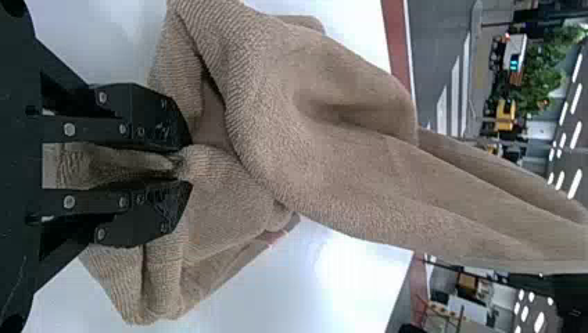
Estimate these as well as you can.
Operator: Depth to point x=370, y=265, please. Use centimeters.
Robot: 57.4 cm
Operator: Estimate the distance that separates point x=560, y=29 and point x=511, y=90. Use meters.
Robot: 1.724 m
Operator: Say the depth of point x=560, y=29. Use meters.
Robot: 7.470 m
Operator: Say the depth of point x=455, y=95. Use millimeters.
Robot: 5152 mm
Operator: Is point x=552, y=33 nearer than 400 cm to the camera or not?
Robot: nope
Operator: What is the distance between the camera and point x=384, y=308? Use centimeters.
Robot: 70.4 cm
